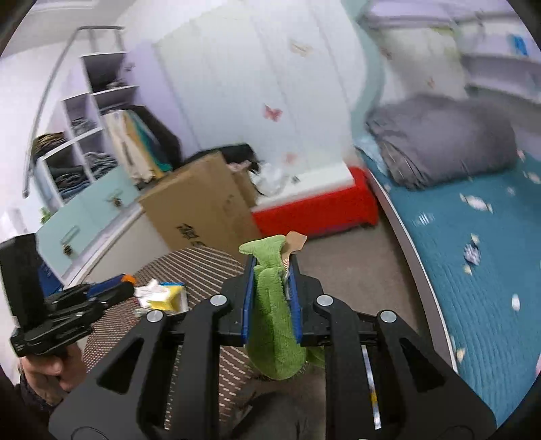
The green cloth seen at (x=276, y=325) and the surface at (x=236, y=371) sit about 8.6 inches from each other.
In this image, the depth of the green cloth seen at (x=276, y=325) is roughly 3.6 inches.
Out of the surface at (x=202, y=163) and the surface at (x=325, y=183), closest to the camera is the surface at (x=202, y=163).
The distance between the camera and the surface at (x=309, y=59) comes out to 43.5 inches.
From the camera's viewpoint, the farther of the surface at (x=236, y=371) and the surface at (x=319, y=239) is the surface at (x=319, y=239).
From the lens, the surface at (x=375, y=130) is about 41.8 inches away.
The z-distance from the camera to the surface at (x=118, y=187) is 38.8 inches.
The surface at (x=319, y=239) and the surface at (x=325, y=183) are 16.2 inches apart.
